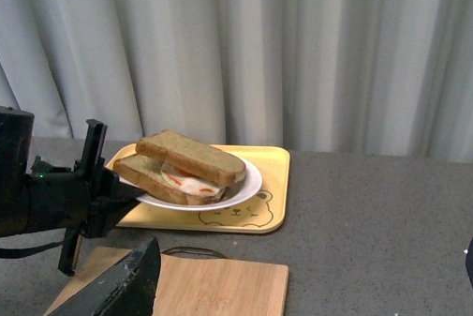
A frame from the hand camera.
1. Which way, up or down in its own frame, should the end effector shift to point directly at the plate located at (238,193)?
down
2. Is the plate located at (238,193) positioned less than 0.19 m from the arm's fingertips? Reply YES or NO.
NO
